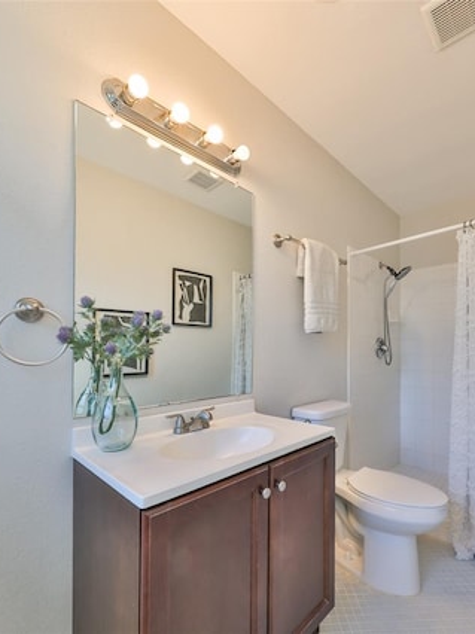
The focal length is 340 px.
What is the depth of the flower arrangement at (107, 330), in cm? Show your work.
Edge pixels: (57, 333), (169, 332)
Actual span ≈ 34.7 cm
Apparent span = √((169 − 57)² + (333 − 332)²) = 112 px
Distance from the camera = focal length × actual span / apparent span = 340 × 34.7 / 112 = 105.3 cm
